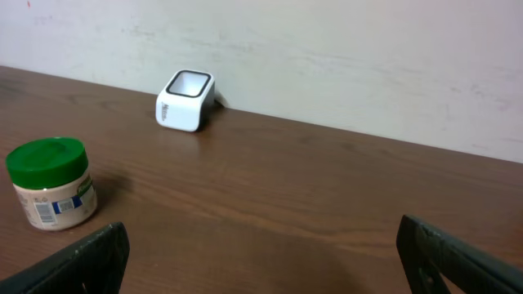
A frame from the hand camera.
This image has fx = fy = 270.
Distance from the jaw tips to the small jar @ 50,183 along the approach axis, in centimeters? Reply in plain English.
The gripper's remaining advance to be level with the small jar @ 50,183 is 14.4cm.
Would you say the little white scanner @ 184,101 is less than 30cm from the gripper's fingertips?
No
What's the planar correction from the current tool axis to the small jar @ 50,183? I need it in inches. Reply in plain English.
To center the small jar @ 50,183 on the tool axis, the gripper moves 8.0in left and 2.7in down.
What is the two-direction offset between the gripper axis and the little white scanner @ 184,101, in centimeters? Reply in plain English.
To center the little white scanner @ 184,101 on the tool axis, the gripper moves 14.0cm left and 5.7cm down.
